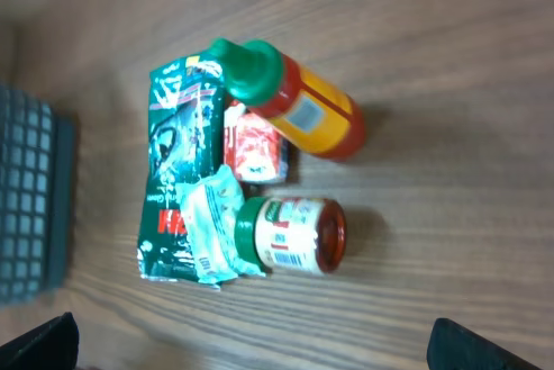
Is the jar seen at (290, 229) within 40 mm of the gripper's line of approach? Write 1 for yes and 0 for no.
0
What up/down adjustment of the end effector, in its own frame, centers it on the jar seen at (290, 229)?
down 74 mm
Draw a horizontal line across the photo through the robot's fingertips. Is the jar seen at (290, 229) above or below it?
above
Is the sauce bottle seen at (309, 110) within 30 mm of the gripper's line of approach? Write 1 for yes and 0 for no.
0
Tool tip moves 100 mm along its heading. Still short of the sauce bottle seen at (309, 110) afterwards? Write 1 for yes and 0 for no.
1
